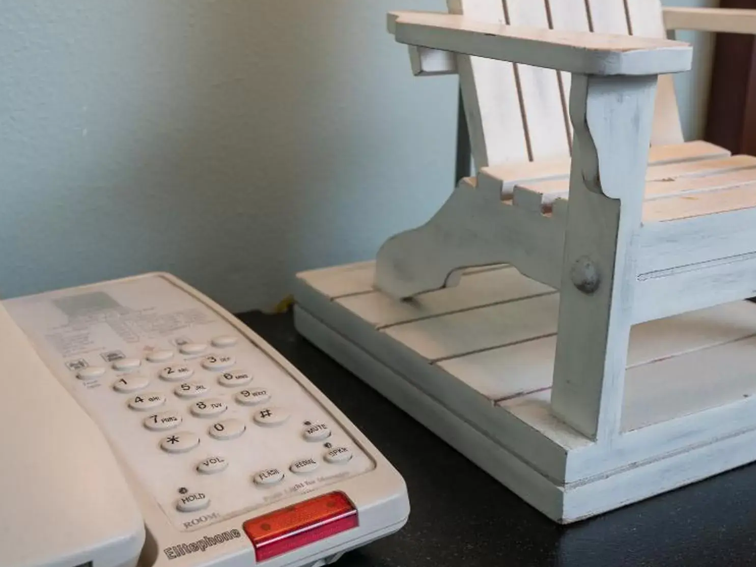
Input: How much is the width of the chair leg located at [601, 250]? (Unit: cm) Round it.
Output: 3 cm
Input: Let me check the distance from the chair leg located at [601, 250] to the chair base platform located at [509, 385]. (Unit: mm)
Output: 101 mm
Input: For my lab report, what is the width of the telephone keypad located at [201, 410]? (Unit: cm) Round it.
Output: 8 cm
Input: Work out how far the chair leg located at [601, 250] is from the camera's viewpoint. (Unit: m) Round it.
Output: 0.50 m
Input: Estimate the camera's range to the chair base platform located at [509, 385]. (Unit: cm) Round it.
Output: 58 cm
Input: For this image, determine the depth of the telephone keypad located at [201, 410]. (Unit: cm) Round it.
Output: 52 cm
